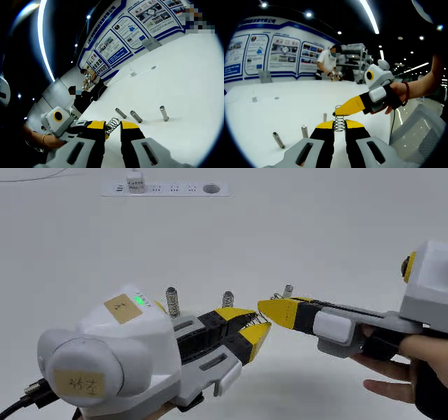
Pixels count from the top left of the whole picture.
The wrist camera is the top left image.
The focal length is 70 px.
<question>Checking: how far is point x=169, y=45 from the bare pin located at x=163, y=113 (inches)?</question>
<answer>31.4 inches</answer>
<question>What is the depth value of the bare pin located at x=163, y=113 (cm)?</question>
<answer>13.5 centimeters</answer>
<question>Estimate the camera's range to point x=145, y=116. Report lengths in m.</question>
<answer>0.216 meters</answer>
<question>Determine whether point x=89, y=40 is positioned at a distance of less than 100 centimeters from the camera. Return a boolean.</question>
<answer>False</answer>
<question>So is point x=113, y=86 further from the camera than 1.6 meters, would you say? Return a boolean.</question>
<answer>False</answer>
